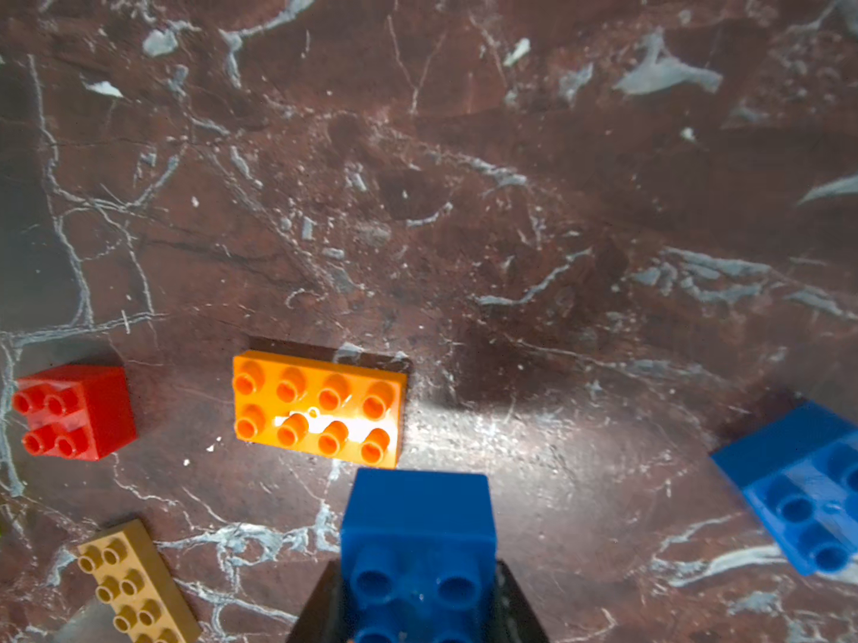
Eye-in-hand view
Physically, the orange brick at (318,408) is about 6cm in length.
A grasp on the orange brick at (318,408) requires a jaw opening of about 3cm.
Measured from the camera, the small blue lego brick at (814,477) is 11cm away.
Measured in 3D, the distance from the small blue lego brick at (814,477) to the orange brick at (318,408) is 15cm.
